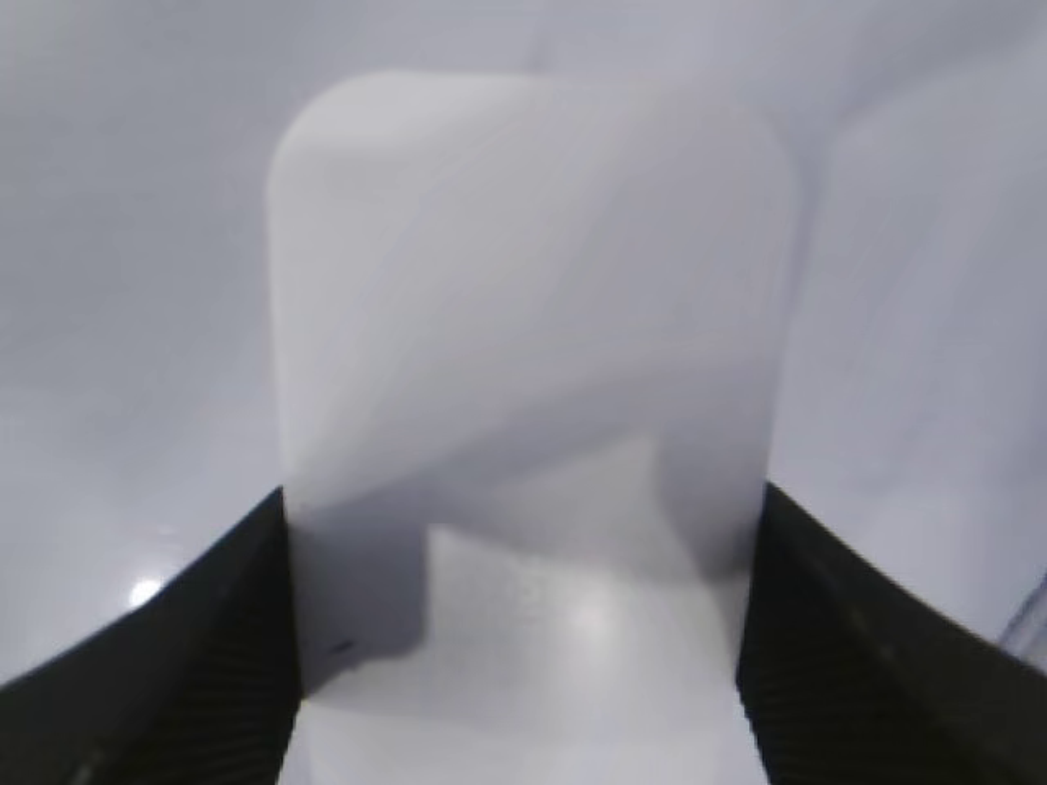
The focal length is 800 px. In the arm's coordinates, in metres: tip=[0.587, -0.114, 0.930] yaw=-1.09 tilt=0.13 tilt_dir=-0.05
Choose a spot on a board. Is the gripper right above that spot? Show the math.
Board: pixel (532, 327)
Where the gripper would land: (519, 531)
Offset right in the picture ~ 0.000 m
Offset up in the picture ~ 0.036 m
Picture right, in the arm's axes = (cos(yaw), sin(yaw)) = (cos(-1.09), sin(-1.09)) = (0.462, -0.887)
Picture up, in the arm's axes = (-sin(yaw), cos(yaw)) = (0.887, 0.462)
Move = offset right * picture right + offset up * picture up = 0.000 * (0.462, -0.887) + 0.036 * (0.887, 0.462) = (0.032, 0.017) m
Goal = tip + move = (0.587, -0.114) + (0.032, 0.017) = (0.619, -0.097) m
Distance to move = sqrt(0.032**2 + 0.017**2) = 0.036 m
Lined up (within 0.02 m)? 0.036 >= 0.02, so no
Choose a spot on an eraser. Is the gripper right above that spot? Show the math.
Eraser: pixel (534, 376)
Where the gripper would land: (519, 531)
Offset right in the picture ~ 0.000 m
Offset up in the picture ~ 0.030 m
Picture right, in the arm's axes = (cos(yaw), sin(yaw)) = (cos(-1.09), sin(-1.09)) = (0.462, -0.887)
Picture up, in the arm's axes = (-sin(yaw), cos(yaw)) = (0.887, 0.462)
Move = offset right * picture right + offset up * picture up = 0.000 * (0.462, -0.887) + 0.030 * (0.887, 0.462) = (0.027, 0.014) m
Goal = tip + move = (0.587, -0.114) + (0.027, 0.014) = (0.614, -0.100) m
Distance to move = sqrt(0.027**2 + 0.014**2) = 0.030 m
Lined up (within 0.02 m)? 0.030 >= 0.02, so no
